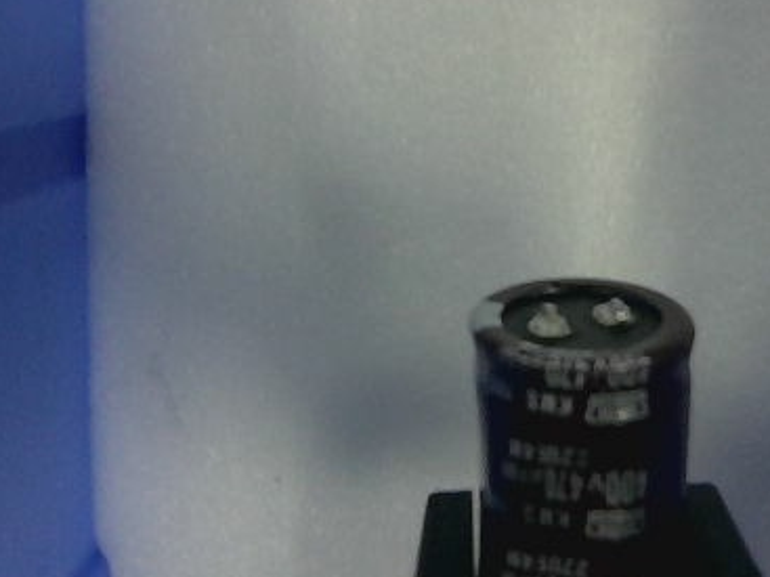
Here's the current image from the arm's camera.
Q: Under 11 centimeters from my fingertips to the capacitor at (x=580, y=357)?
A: Yes
